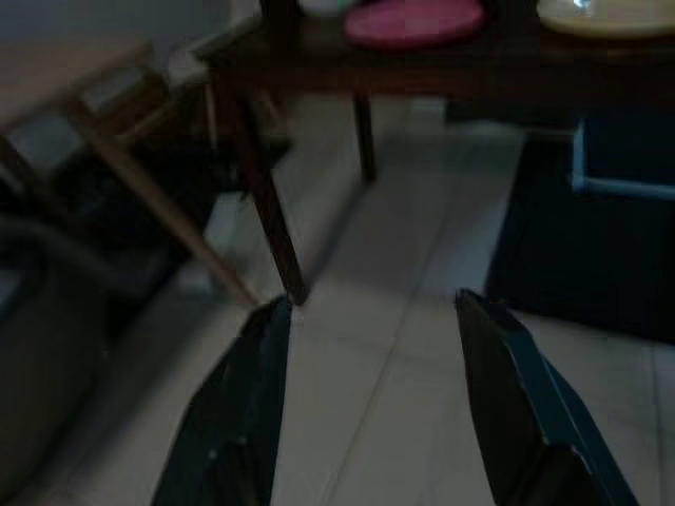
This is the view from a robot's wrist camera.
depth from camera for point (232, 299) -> 114.3 centimeters
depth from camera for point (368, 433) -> 84.3 centimeters
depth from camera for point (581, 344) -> 90.8 centimeters
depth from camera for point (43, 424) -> 83.6 centimeters
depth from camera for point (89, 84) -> 66.4 centimeters
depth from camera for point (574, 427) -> 6.6 centimeters
